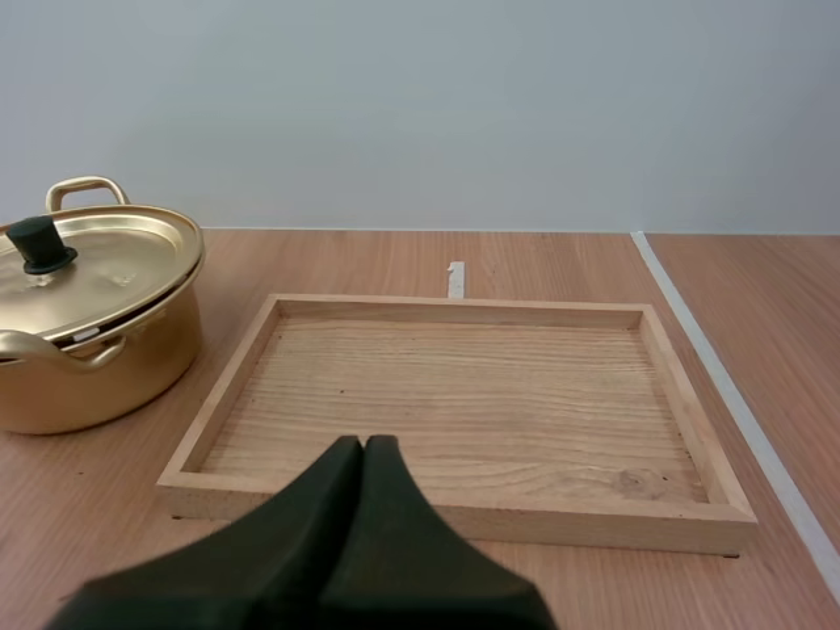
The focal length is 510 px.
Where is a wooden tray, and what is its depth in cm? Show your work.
Pixel: (549, 423)
Edge pixels: (206, 399), (713, 431)
Size in the image = √((713 − 206)² + (431 − 399)²) = 508 px
Real size ≈ 26.0 cm
Distance = focal length × real size / size in the image = 510 × 26.0 / 508 = 26.1 cm
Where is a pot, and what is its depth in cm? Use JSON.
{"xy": [100, 327], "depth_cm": 24.9}
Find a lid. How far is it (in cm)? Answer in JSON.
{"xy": [112, 259], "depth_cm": 30.3}
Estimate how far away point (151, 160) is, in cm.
46.4
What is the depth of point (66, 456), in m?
0.276
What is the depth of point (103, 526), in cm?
24.1
